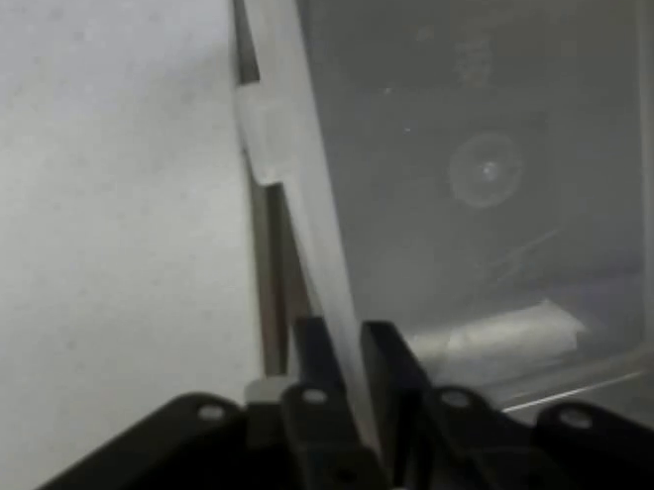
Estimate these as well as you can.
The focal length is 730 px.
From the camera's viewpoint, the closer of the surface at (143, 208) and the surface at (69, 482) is the surface at (69, 482).
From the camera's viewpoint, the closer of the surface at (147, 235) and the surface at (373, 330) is the surface at (373, 330).
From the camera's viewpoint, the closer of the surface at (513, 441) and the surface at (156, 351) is the surface at (513, 441).
